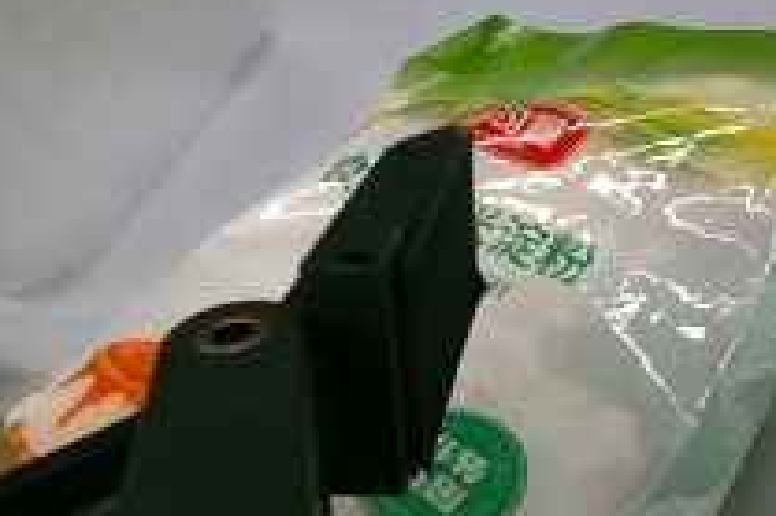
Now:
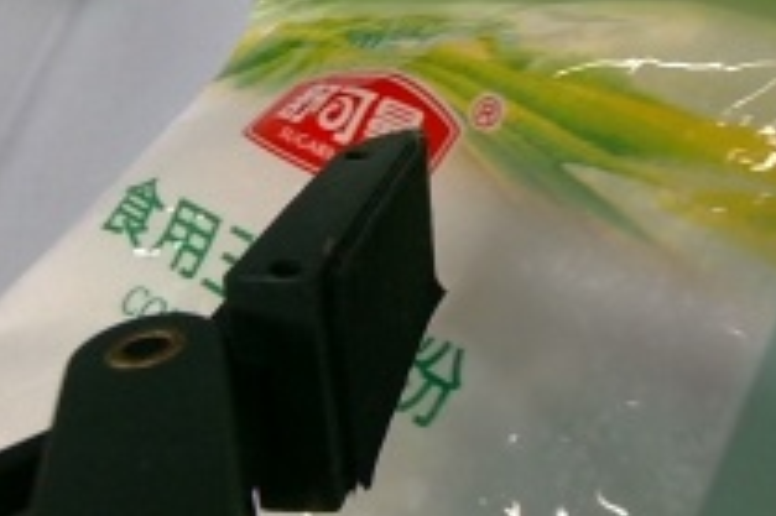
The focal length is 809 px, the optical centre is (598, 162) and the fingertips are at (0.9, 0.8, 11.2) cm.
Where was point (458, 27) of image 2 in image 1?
[579, 88]
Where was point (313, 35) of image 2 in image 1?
[453, 98]
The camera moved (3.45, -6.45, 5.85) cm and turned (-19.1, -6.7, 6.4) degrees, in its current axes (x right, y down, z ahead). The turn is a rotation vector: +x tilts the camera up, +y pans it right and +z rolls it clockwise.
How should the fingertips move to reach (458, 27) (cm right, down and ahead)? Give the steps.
Match in image 1: (579, 88)
Lens distortion: small
Corrected for the turn = (579, 88) rotated by (19.1, 6.7, -6.4) degrees = (652, -207)
Disparity in y = -207 − 27 = -234 px
Pixels from centre = -207 − 162 = -369 px
Depth = (focal length × move down − pixels from centre × move ahead) ÷ disparity = (809 × (-6.45) − (-369) × 5.85) ÷ (-234) = (-5218.05 − (-2158.65)) ÷ (-234) = -3059.4 ÷ (-234) = 13.1 cm
Right of the camera = (x − centre x) × depth ÷ focal length = (458 − 598) × 13.1 ÷ 809 = -2.3 cm
Down from the camera = (y − centre y) × depth ÷ focal length = (27 − 162) × 13.1 ÷ 809 = -2.2 cm
Offset = (right, down, depth) − fingertips = (-2.3, -2.2, 13.1) − (0.9, 0.8, 11.2) = (-3.2, -3.0, 1.9) cm
Is that point where the fingertips would close? no
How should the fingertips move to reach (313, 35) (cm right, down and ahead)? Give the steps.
Match in image 1: (453, 98)
Lens distortion: small
Corrected for the turn = (453, 98) rotated by (19.1, 6.7, -6.4) degrees = (519, -175)
Disparity in y = -175 − 35 = -210 px
Pixels from centre = -175 − 162 = -337 px
Depth = (focal length × move down − pixels from centre × move ahead) ÷ disparity = (809 × (-6.45) − (-337) × 5.85) ÷ (-210) = (-5218.05 − (-1971.45)) ÷ (-210) = -3246.6 ÷ (-210) = 15.5 cm
Right of the camera = (x − centre x) × depth ÷ focal length = (313 − 598) × 15.5 ÷ 809 = -5.5 cm
Down from the camera = (y − centre y) × depth ÷ focal length = (35 − 162) × 15.5 ÷ 809 = -2.4 cm
Offset = (right, down, depth) − fingertips = (-5.5, -2.4, 15.5) − (0.9, 0.8, 11.2) = (-6.4, -3.2, 4.3) cm
Is that point where the fingertips would close? no
